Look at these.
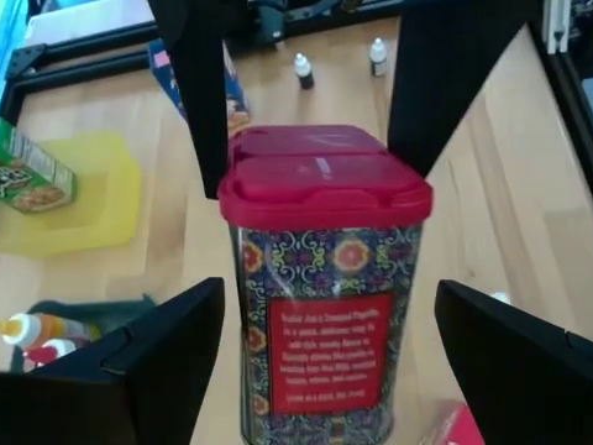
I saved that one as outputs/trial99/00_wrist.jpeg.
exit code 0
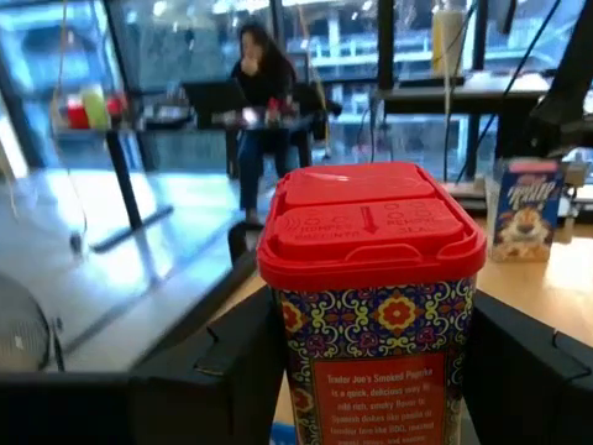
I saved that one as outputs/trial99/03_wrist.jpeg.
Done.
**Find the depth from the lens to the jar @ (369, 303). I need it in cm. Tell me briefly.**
Approximately 7.8 centimeters.

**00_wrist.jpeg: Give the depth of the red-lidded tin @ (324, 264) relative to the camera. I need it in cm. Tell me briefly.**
8.6 centimeters.

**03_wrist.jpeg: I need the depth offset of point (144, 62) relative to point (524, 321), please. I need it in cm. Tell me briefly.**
The gap is 383.6 centimeters.

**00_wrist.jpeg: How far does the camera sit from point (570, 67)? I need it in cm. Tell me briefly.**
Looks like 44.1 centimeters.

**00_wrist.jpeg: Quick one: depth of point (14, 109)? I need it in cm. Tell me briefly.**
Its depth is about 59.9 centimeters.

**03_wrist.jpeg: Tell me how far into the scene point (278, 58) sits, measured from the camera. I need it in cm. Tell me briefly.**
The depth is 261.6 centimeters.

